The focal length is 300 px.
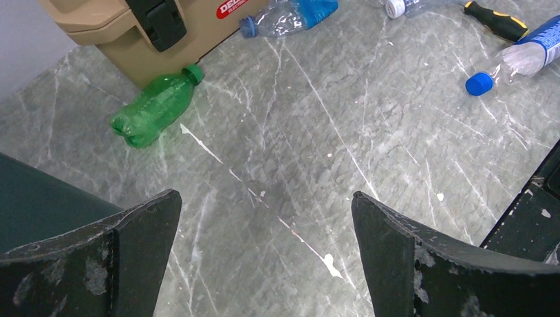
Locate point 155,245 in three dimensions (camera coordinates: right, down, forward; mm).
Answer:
(-50, 35, 118)

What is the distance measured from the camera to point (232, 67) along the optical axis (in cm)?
50.0

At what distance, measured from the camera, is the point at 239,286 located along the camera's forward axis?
38.1 cm

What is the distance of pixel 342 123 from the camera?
0.452 m

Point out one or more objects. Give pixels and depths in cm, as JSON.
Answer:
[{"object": "green bottle", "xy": [155, 106], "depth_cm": 42.7}, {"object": "black-and-yellow tool handle", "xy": [495, 18], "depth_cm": 47.4}, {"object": "crushed blue-labelled bottle", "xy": [289, 14], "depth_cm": 50.6}]

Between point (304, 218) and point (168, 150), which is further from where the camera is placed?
point (168, 150)

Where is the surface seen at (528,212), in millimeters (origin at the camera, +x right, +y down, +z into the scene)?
(327, 72, 389)

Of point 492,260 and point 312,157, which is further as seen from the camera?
point 312,157

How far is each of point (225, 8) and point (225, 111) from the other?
15.8 cm

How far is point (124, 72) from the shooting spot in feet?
1.356

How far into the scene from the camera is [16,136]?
0.481 meters

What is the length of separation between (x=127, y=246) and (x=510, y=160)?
19.39 inches

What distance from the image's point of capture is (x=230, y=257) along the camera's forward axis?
0.394 meters

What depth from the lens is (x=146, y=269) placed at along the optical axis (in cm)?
11.1

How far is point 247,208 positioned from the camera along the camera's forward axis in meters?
0.416

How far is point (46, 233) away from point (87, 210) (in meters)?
0.055

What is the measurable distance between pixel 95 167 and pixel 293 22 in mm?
399

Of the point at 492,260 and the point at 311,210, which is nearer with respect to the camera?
the point at 492,260
